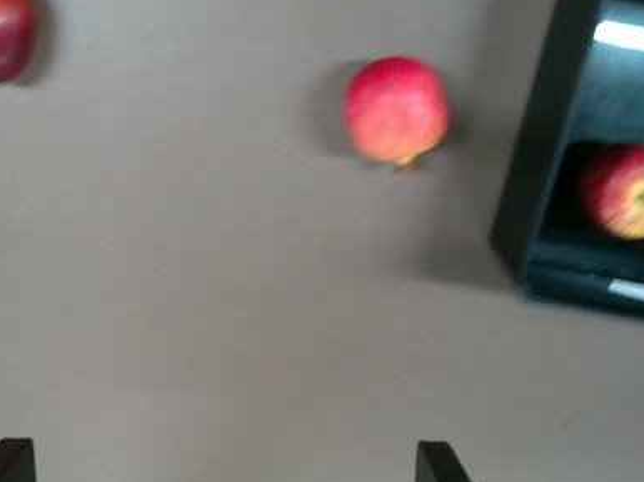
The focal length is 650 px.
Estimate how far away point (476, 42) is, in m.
0.51
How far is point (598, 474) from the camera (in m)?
0.61
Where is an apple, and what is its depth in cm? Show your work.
Pixel: (633, 185)
Opposite edges: (625, 239), (640, 143)
Span in pixels = √((640 - 625)² + (239 - 143)²) = 97 px
Real span ≈ 7.2 cm
Distance = focal length × real span / span in pixels = 650 × 7.2 / 97 = 48.2 cm
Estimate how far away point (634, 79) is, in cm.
51.5
